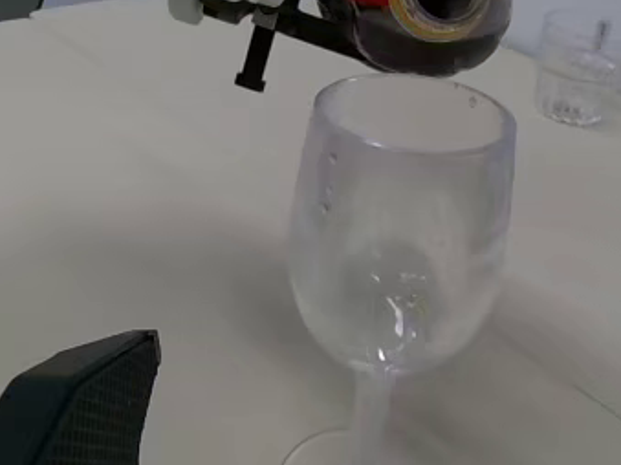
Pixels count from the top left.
Query: What's the camera depth reading for the spot at [592, 52]? Use a full sentence.
Result: The image puts the spot at [592, 52] at a depth of 64.5 cm.
Query: Distance of the spot at [266, 30] from the lens? Use a full sentence.
Result: From the viewpoint of this photo, the spot at [266, 30] is 29.4 cm away.
Query: Which is closer to the camera if you compare the spot at [407, 10] and the spot at [544, 416]? Use a full sentence.
Result: Of the two, the spot at [407, 10] and the spot at [544, 416], the one nearest the camera is the spot at [407, 10].
Query: What is the direct line distance between the spot at [266, 30] and the spot at [394, 310]? Use a full sentence.
Result: The straight-line distance between the spot at [266, 30] and the spot at [394, 310] is 13.4 cm.
Query: Which one's further back, the spot at [570, 75] or the spot at [394, 310]? Use a full sentence.
Result: From the camera's viewpoint, the farther of the spot at [570, 75] and the spot at [394, 310] is the spot at [570, 75].
Query: how far is it the spot at [389, 237] to the spot at [544, 416]
Use a full sentence.
Result: The estimated distance from the spot at [544, 416] to the spot at [389, 237] is 21.5 cm.
Query: I want to know how far the spot at [389, 237] is from the camera. Use a full sentence.
Result: The distance from the camera to the spot at [389, 237] is 20.6 cm.
Query: Find the distance between the spot at [407, 10] and the spot at [592, 52]. Use a full sentence.
Result: The Euclidean distance from the spot at [407, 10] to the spot at [592, 52] measures 47.7 cm.
